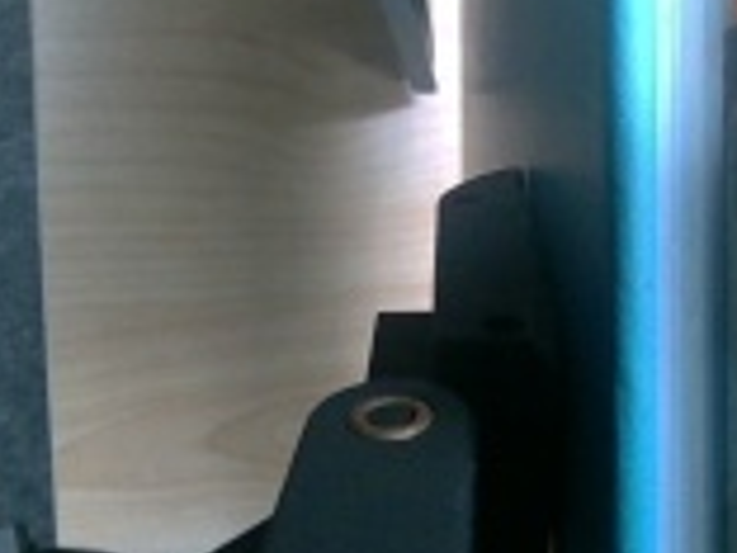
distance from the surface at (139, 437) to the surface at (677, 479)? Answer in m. Somewhere around 0.288 metres.
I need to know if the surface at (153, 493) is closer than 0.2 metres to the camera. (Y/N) N
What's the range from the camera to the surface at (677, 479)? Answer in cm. 6.3 centimetres or so.
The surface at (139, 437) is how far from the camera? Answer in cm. Approximately 33.4 centimetres.
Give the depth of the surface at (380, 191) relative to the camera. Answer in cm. It's about 35.7 centimetres away.
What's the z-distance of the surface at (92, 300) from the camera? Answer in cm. About 32.9 centimetres from the camera.
